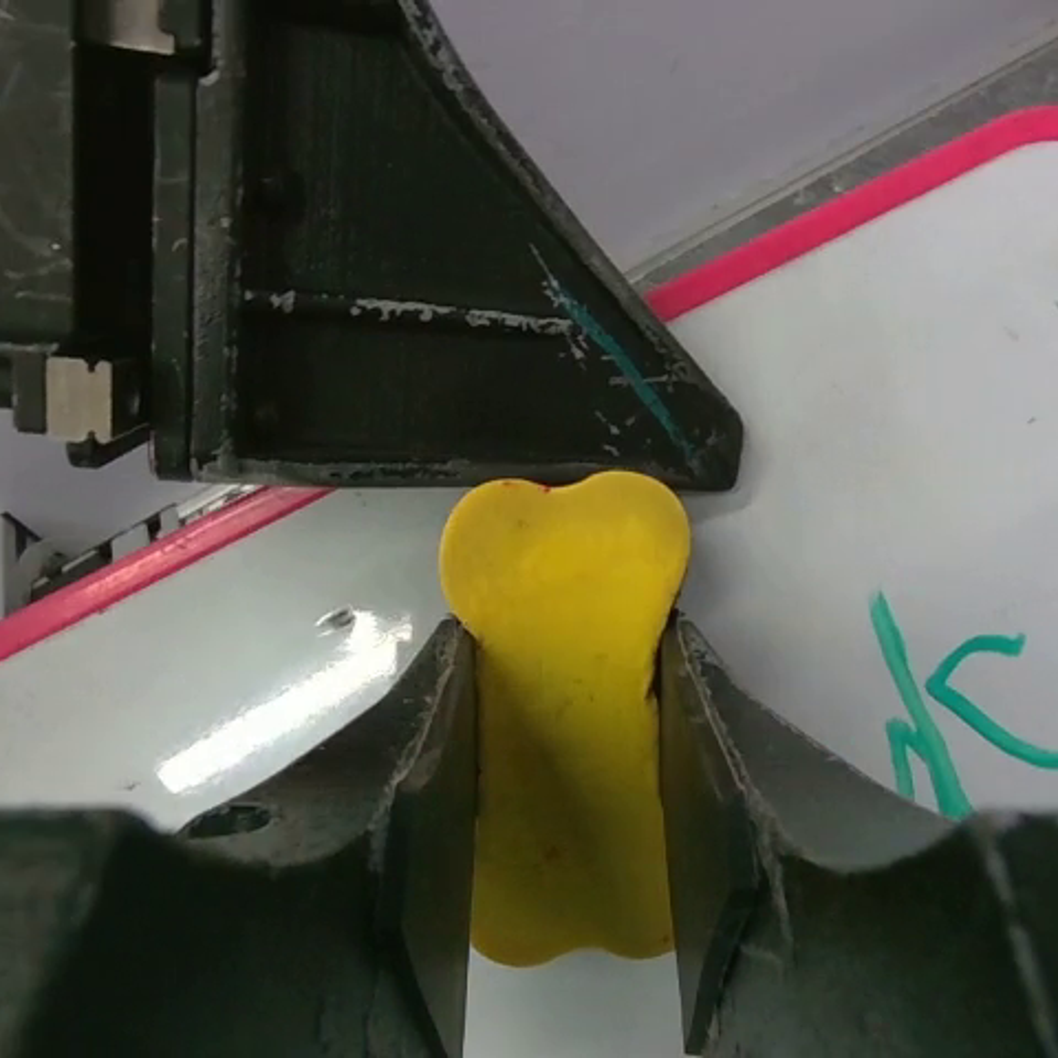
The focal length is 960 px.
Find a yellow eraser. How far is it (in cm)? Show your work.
Location: (560, 556)
Edge pixels: (561, 488), (589, 946)
Size in pixels = √((589 - 561)² + (946 - 488)²) = 459 px
True size ≈ 6.5 cm
Distance = focal length × true size / size in pixels = 960 × 6.5 / 459 = 13.6 cm
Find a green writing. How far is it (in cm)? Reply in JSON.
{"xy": [918, 739], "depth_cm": 16.0}
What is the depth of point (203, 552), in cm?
16.0
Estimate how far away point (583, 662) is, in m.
0.13
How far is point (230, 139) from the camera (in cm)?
11.2
